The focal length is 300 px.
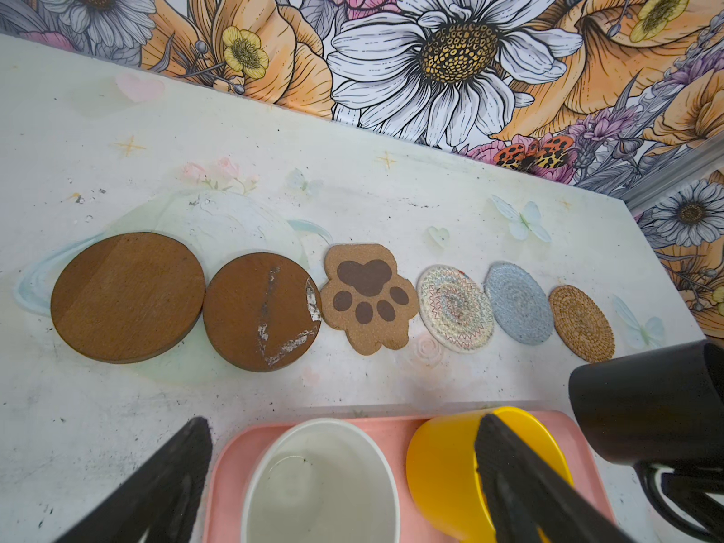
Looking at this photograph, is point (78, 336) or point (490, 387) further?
point (490, 387)

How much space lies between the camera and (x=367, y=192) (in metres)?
0.419

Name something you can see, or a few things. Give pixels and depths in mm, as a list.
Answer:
- yellow mug (444, 460): 224 mm
- tray (232, 451): 233 mm
- blue coaster (518, 303): 422 mm
- white mug (321, 480): 245 mm
- black mug (664, 404): 240 mm
- rattan coaster (581, 324): 454 mm

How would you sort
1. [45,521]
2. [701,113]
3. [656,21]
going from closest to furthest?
1. [45,521]
2. [656,21]
3. [701,113]

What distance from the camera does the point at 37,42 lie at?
1.159 ft

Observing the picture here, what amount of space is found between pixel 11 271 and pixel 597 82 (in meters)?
0.743

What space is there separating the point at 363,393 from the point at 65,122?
0.405 m

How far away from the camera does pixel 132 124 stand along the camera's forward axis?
32.9cm

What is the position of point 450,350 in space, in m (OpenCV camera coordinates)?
(0.098, 0.082, 0.355)

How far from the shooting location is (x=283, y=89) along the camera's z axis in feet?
1.441

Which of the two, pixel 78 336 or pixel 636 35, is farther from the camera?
pixel 636 35

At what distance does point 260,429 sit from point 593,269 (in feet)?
1.855

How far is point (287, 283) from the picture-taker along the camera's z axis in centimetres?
30.3

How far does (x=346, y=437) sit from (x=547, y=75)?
1.776ft

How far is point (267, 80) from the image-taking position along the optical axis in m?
0.425

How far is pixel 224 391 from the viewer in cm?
25.2

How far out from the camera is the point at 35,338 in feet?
0.718

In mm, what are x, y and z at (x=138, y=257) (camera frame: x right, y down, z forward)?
(-199, -12, 260)
